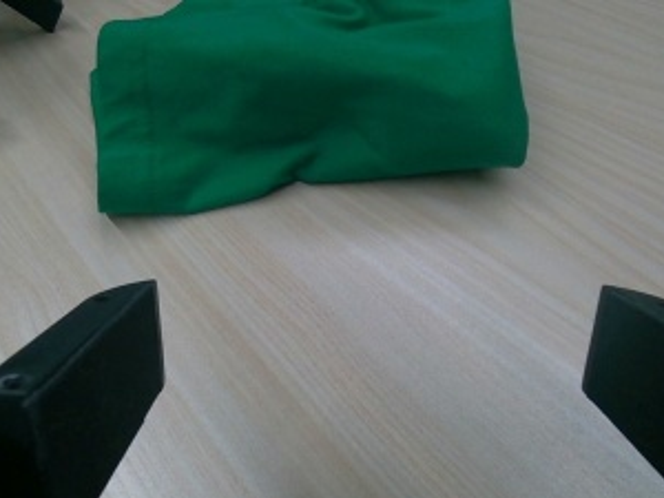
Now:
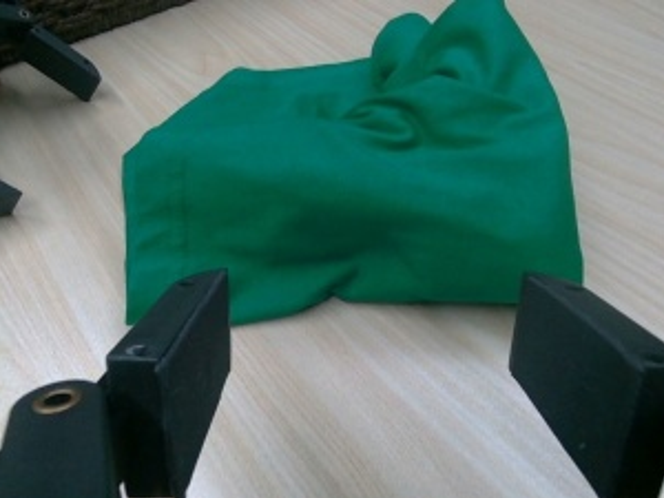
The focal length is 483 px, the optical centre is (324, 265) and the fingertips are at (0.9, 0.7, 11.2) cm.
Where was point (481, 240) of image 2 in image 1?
[429, 99]
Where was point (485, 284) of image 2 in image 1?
[439, 148]
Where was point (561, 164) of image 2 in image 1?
[503, 28]
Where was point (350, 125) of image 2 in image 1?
[304, 7]
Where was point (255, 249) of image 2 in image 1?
[219, 132]
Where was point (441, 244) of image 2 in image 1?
[393, 109]
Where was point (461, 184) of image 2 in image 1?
[408, 50]
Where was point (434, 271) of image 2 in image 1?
[390, 139]
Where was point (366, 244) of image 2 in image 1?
[324, 121]
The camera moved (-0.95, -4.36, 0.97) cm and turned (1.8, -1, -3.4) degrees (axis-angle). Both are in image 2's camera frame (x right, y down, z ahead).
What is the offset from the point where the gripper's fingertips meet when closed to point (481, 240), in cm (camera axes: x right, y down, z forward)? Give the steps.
Match in image 1: (429, 99)
Lens distortion: small
Without the rotation = (429, 99) rotated by (-1.8, 1, 3.4) degrees = (446, 122)
Disparity in y = 122 - 240 = -118 px
Pixels from centre = 122 - 265 = -143 px
Depth = (focal length · move down - pixels from centre · move ahead) / disparity = (483 · (-4.36) - (-143) · 0.97) / (-118) = (-2105.88 - (-138.71)) / (-118) = -1967.17 / (-118) = 16.7 cm
Right of the camera = (x - centre x) · depth / focal length = (481 - 324) · 16.7 / 483 = 5.4 cm
Down from the camera = (y - centre y) · depth / focal length = (240 - 265) · 16.7 / 483 = -0.9 cm
From the fingertips = (right, down, depth) - fingertips = (5.4, -0.9, 16.7) - (0.9, 0.7, 11.2) = (4.5, -1.6, 5.5) cm
Is that point where the fingertips would close? no
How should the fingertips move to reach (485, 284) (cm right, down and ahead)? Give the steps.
Match in image 1: (439, 148)
Lens distortion: small
Without the rotation = (439, 148) rotated by (-1.8, 1, 3.4) degrees = (453, 171)
Disparity in y = 171 - 284 = -113 px
Pixels from centre = 171 - 265 = -94 px
Depth = (focal length · move down - pixels from centre · move ahead) / disparity = (483 · (-4.36) - (-94) · 0.97) / (-113) = (-2105.88 - (-91.18)) / (-113) = -2014.7 / (-113) = 17.8 cm
Right of the camera = (x - centre x) · depth / focal length = (485 - 324) · 17.8 / 483 = 5.9 cm
Down from the camera = (y - centre y) · depth / focal length = (284 - 265) · 17.8 / 483 = 0.7 cm
From the fingertips = (right, down, depth) - fingertips = (5.9, 0.7, 17.8) - (0.9, 0.7, 11.2) = (5.0, 0.0, 6.6) cm
Is that point where the fingertips would close? no
